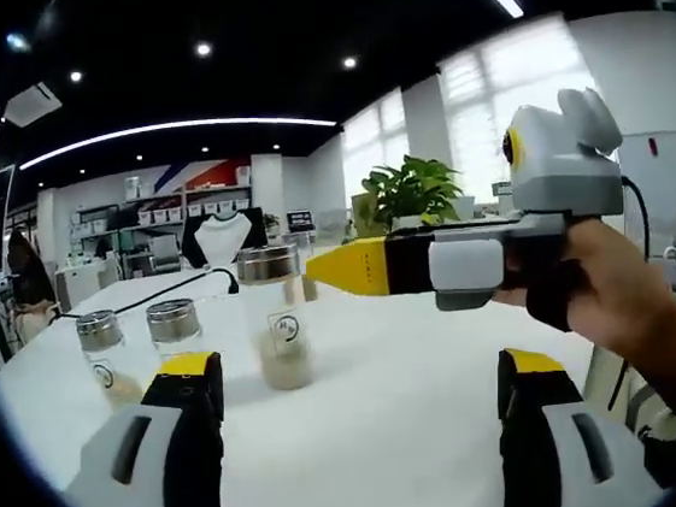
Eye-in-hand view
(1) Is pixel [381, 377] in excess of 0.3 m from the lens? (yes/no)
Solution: No.
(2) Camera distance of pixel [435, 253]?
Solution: 0.10 m.
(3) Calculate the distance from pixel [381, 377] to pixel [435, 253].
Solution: 0.15 m.
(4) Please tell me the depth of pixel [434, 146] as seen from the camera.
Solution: 2.60 m.
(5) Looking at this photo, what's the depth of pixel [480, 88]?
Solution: 1.89 m.
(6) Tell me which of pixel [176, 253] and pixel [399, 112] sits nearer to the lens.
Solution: Pixel [399, 112].
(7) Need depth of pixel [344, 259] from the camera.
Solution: 0.13 m.
